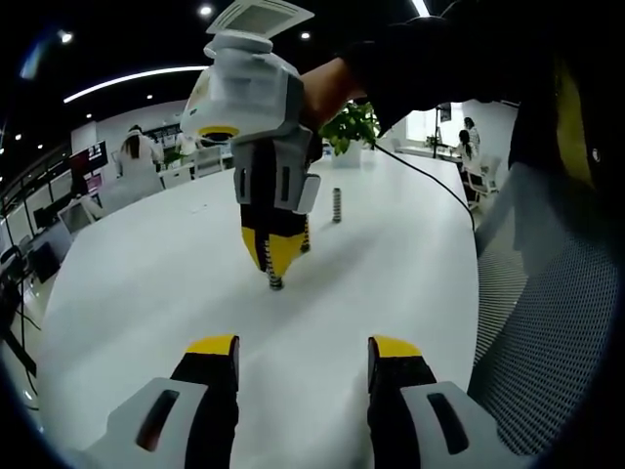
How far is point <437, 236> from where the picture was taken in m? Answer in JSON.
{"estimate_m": 0.289}
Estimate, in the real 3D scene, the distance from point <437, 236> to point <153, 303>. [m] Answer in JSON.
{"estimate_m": 0.416}
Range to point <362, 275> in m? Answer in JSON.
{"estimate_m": 0.224}
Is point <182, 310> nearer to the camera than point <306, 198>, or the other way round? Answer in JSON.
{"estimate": "point <306, 198>"}
